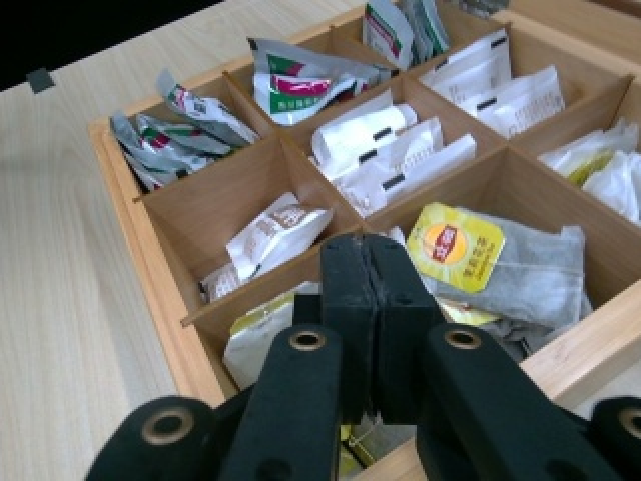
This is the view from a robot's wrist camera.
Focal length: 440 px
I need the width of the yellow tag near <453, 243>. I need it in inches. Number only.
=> 1.2
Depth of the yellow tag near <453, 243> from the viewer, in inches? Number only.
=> 6.4
